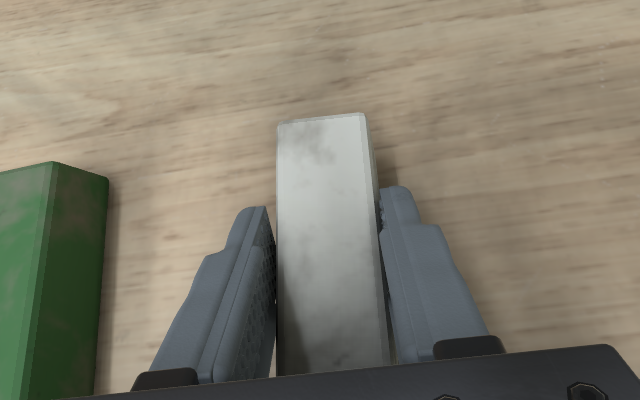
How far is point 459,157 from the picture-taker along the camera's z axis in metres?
0.178

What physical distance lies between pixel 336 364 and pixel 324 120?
0.272 ft

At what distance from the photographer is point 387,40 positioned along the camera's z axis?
0.209 meters

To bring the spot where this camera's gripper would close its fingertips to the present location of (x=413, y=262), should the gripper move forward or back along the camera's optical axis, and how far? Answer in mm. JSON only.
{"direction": "back", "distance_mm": 51}

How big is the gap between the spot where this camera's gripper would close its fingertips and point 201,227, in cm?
6.3

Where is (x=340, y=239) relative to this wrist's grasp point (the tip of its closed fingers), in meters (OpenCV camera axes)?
(0.004, 0.002, -0.021)

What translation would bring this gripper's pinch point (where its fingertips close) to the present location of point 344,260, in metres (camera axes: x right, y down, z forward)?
(0.005, 0.008, -0.023)

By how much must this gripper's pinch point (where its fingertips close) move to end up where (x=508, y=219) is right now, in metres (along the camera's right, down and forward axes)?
(0.071, -0.003, 0.011)

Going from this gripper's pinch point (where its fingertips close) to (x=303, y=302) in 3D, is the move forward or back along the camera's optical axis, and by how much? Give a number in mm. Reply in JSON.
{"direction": "back", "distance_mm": 27}

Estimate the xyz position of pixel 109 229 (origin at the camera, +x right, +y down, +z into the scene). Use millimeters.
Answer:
(-96, 13, 190)

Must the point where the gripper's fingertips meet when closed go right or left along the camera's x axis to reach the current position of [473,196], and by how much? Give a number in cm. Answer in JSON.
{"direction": "right", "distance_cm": 6.0}

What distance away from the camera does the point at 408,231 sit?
0.114 meters

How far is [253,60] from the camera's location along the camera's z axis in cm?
21.8

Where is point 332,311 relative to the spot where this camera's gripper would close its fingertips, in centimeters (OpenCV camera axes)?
(0.1, 2.2, -2.9)

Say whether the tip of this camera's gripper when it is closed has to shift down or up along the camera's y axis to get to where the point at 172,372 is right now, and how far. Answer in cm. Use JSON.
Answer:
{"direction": "down", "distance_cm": 2.3}

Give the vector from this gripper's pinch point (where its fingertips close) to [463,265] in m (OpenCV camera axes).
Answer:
(0.052, 0.014, 0.006)

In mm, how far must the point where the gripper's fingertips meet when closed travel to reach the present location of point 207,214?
62

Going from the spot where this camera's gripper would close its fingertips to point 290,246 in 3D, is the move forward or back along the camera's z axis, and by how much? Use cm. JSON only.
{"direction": "back", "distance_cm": 1.9}

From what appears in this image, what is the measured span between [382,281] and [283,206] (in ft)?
0.134

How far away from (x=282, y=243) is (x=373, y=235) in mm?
29
